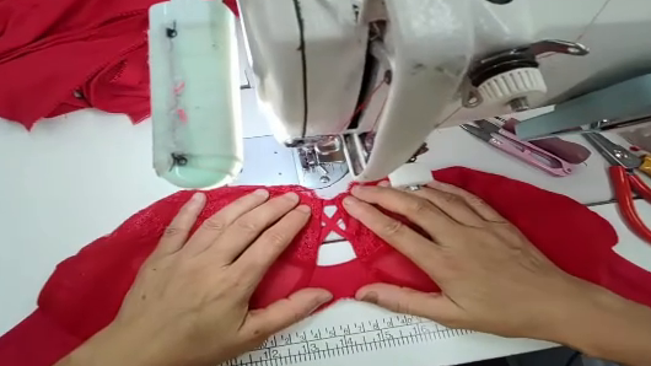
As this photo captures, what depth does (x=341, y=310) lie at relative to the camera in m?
0.273

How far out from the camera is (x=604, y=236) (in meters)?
0.291

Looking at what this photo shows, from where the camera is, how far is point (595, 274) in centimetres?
29.3

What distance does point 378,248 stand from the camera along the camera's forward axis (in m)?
0.285

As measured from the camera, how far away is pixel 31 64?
10.79 inches

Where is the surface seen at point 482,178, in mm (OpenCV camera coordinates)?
(120, -5, 301)

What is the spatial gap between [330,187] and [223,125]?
0.189m

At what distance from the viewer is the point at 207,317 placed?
0.231 metres

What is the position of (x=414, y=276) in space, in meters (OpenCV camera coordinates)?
(0.062, 0.086, 0.277)

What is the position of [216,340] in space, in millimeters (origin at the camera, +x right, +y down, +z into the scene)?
(-64, 121, 231)

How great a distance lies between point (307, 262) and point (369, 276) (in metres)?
0.046

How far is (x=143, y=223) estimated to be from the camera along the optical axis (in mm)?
268

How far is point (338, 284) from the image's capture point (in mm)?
275

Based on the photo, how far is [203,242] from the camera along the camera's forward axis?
0.832 feet
